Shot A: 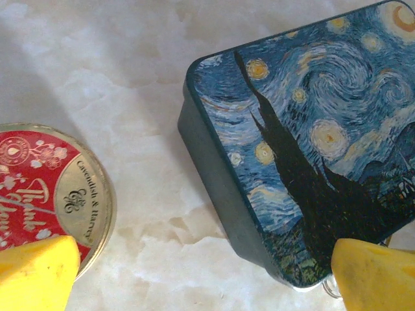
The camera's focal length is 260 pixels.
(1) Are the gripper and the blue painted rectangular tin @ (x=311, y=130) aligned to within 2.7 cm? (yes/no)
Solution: no
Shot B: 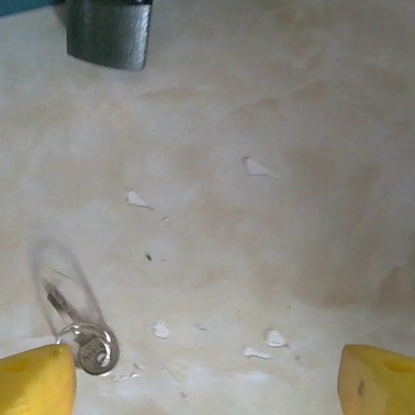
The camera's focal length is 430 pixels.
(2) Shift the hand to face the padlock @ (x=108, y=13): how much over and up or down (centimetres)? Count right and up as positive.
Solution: -3.5, 6.7
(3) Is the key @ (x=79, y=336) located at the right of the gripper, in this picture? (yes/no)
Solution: no
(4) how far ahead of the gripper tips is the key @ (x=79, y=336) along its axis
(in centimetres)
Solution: 6.5
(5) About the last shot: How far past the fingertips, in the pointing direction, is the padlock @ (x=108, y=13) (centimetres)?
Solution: 10.2
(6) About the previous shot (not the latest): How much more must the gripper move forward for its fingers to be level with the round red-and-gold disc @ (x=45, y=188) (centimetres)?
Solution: 4.8
